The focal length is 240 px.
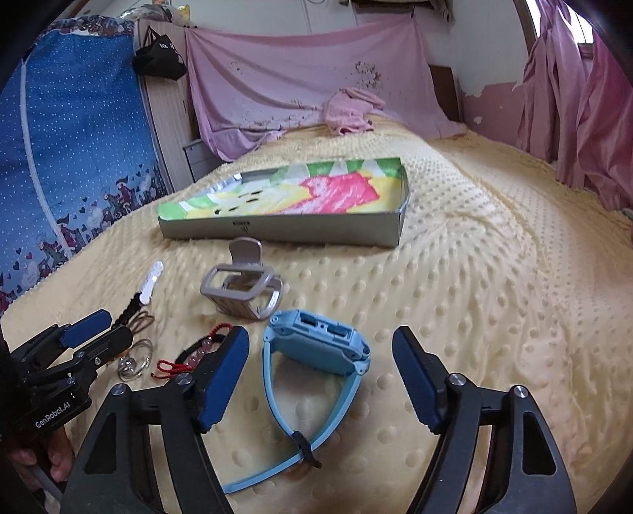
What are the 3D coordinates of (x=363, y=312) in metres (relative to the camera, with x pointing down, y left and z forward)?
(0.031, -0.031, 0.164)

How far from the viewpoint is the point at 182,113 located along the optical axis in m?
1.210

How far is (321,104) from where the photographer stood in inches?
48.83

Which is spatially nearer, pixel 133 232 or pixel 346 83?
pixel 133 232

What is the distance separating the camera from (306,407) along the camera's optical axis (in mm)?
116

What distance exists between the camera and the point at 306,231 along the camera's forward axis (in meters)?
0.233

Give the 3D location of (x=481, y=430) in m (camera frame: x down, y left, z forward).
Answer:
(0.088, -0.088, 0.085)

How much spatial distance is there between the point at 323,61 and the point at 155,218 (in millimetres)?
1591

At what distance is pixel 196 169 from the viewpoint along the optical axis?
138.2cm

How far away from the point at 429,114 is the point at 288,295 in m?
1.670

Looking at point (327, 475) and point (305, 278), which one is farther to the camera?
point (305, 278)

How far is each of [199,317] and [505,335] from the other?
9.39 inches

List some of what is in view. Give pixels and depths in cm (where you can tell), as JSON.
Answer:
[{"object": "light blue watch", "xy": [317, 348], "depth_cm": 11.3}, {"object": "blue patterned cover", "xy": [71, 158]}]

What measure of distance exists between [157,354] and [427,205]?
13.91 inches

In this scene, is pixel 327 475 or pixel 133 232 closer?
pixel 327 475

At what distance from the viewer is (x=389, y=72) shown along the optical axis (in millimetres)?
1216

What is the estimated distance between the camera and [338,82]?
128.8 cm

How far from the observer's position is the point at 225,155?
4.205ft
